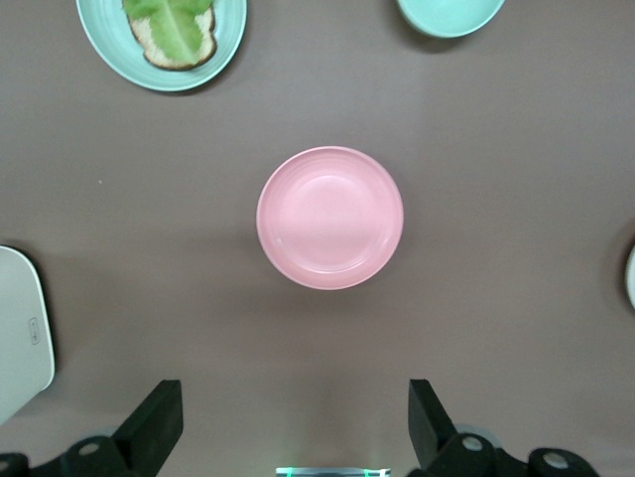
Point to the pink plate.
(x=329, y=219)
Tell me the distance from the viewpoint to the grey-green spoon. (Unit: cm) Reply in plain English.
I'd need a view that shows the grey-green spoon, and this one doesn't.
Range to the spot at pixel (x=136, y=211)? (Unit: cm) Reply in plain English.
Relative to the camera, the spot at pixel (x=136, y=211) sits at a depth of 53.3 centimetres.
